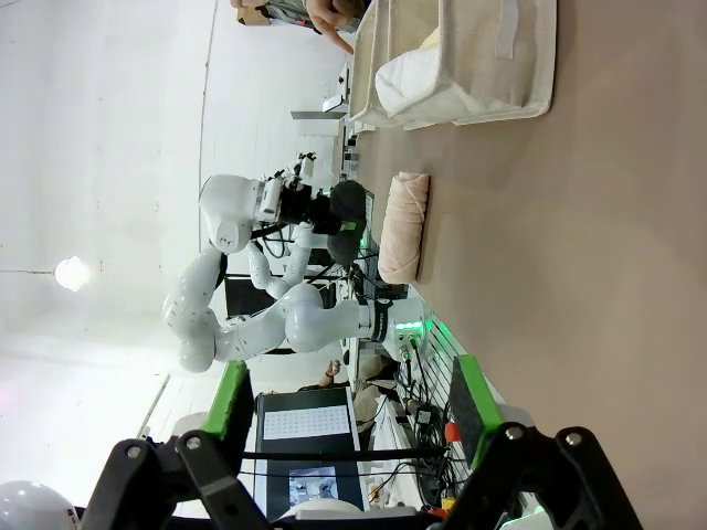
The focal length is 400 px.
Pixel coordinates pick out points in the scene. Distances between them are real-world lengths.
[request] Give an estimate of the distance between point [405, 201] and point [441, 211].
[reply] 0.074 metres
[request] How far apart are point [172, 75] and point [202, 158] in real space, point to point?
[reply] 1.152 metres
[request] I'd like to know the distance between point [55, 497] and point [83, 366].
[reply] 4.318 metres
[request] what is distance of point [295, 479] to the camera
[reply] 1.183 metres
